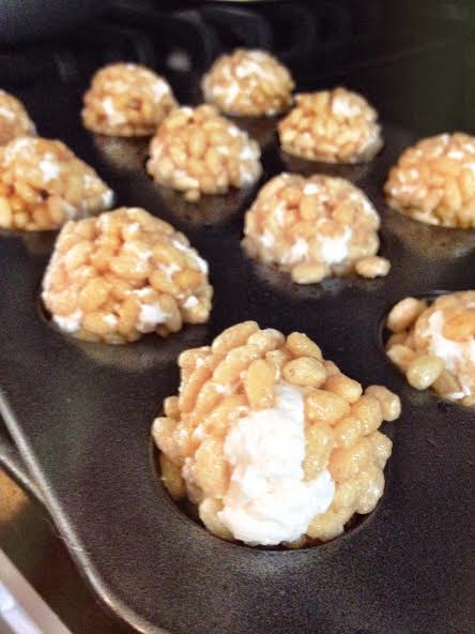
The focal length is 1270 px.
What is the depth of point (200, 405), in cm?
24.2
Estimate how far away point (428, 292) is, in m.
0.308
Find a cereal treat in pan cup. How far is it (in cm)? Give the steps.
Location: (272, 439)
Opposite edges: (171, 396), (383, 488)
Apparent size = sqrt((383 - 171)**2 + (488 - 396)**2) = 231 px
Real size ~ 4.3 cm
Depth = focal length * real size / apparent size = 1270 * 4.3 / 231 = 23.6 cm
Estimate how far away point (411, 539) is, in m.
0.236
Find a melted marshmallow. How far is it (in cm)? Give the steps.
Location: (273, 476)
Opposite edges: (269, 544), (277, 386)
Apparent size = sqrt((277 - 269)**2 + (544 - 386)**2) = 158 px
Real size ~ 2.9 cm
Depth = focal length * real size / apparent size = 1270 * 2.9 / 158 = 23.3 cm
